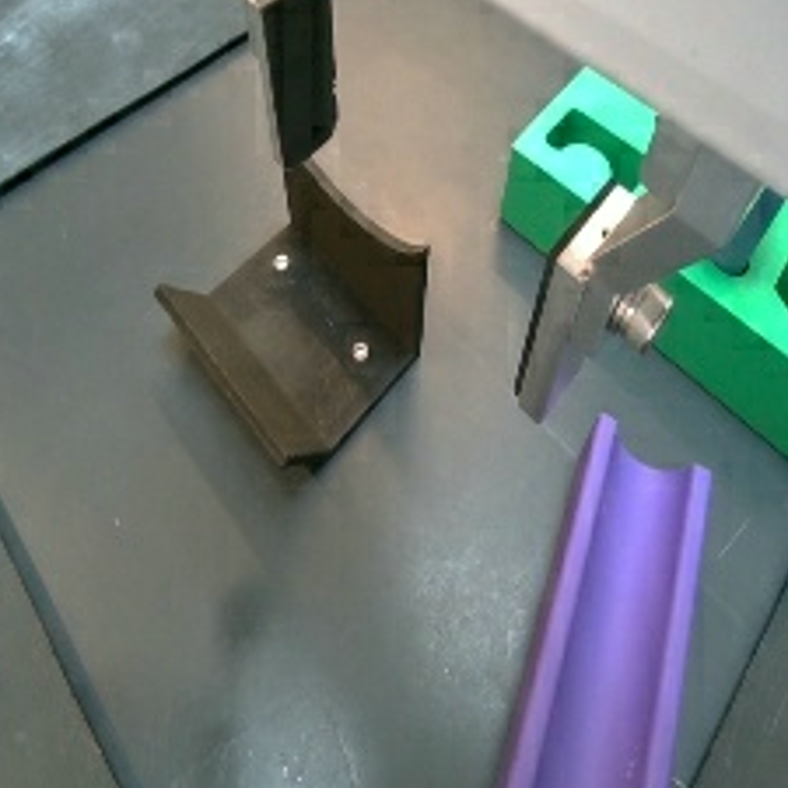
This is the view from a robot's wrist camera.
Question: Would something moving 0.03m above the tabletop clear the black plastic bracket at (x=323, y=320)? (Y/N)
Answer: N.

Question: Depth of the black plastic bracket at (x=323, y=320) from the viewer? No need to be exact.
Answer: 0.35m.

